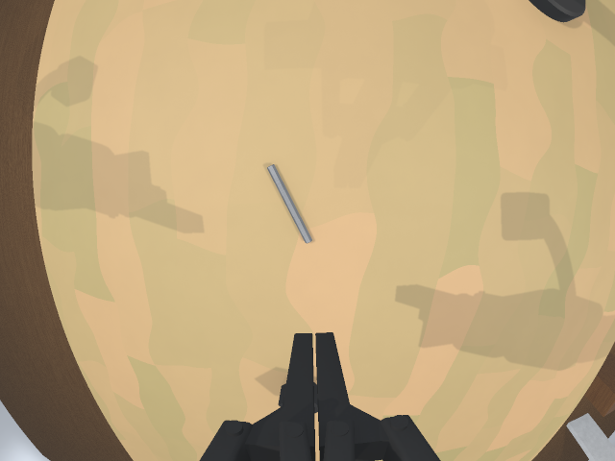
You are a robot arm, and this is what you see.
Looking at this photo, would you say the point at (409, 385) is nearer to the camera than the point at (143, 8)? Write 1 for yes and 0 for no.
0
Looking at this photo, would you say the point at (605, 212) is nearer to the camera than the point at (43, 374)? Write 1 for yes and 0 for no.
1
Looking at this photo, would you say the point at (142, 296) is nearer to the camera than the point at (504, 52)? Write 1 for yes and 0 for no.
0
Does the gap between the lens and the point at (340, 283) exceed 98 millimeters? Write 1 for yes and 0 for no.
1
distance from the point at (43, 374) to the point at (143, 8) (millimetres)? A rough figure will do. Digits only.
2500
